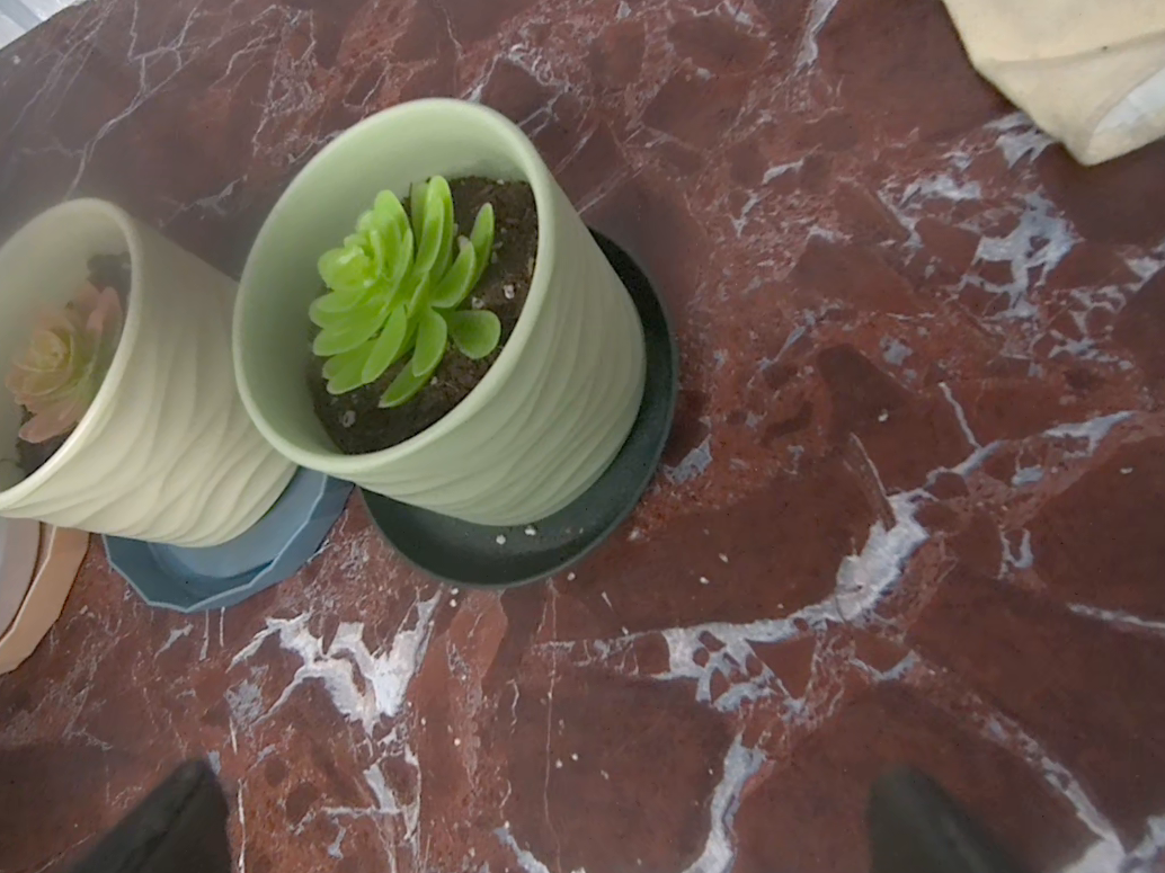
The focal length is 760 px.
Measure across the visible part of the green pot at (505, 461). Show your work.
True size ≈ 9.5 cm
Edges: (384, 495), (517, 128)
Size in pixels = √((517 − 384)² + (495 − 128)²) = 390 px
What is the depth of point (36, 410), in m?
0.265
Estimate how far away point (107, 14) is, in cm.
51.2
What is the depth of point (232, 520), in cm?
29.3
